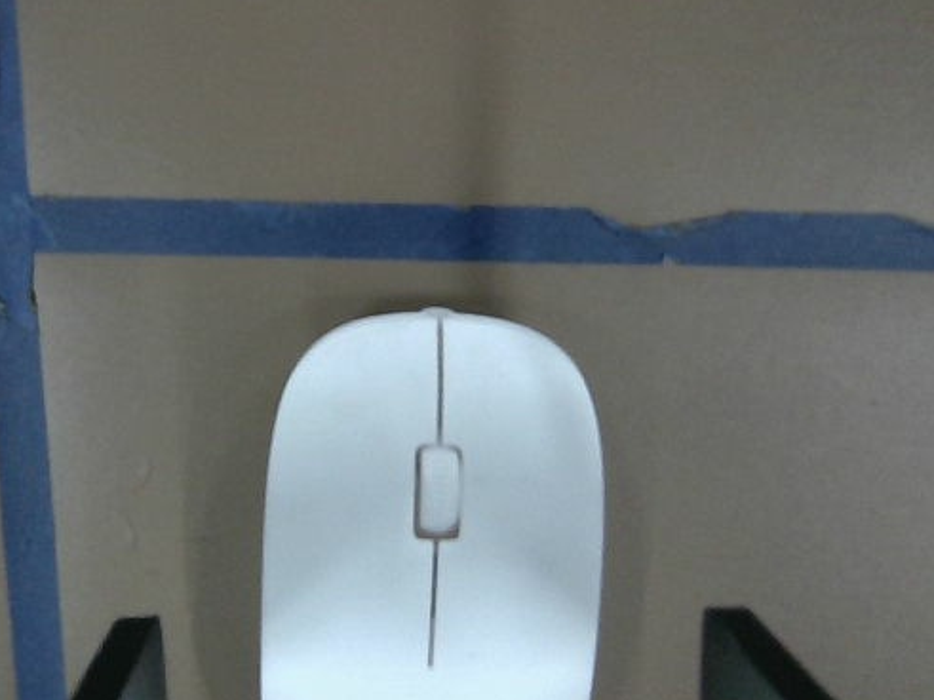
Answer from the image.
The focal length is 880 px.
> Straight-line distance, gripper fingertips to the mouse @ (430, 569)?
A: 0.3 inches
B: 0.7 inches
B: 0.7 inches
